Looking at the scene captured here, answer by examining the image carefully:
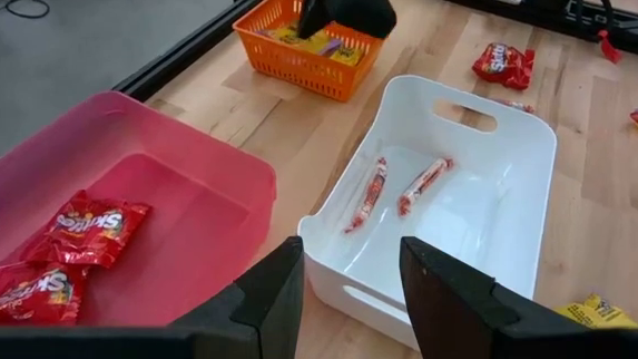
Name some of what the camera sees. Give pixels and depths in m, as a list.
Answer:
- white bin (518, 163): 0.307 m

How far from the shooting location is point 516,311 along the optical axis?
0.203ft

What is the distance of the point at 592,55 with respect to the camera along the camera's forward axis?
490 mm

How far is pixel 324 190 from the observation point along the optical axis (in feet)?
1.103

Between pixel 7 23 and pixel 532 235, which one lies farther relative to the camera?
pixel 7 23

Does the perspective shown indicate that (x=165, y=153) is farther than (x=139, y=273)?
Yes

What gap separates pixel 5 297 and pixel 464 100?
378mm

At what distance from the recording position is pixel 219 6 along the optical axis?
2.182 m

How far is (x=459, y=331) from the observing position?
0.069 meters

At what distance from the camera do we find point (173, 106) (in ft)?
1.304

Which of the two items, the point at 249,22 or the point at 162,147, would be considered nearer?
the point at 162,147

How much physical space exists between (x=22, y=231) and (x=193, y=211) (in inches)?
5.38

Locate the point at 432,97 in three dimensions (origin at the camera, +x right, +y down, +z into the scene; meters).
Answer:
(0.099, -0.071, 0.316)

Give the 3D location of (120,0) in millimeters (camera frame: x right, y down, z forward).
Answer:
(-1202, -1082, 2193)

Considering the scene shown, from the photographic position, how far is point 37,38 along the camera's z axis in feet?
6.343

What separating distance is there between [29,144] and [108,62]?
1.851 m

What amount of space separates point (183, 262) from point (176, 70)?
245mm

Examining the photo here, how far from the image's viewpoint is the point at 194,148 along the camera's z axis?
0.987 feet
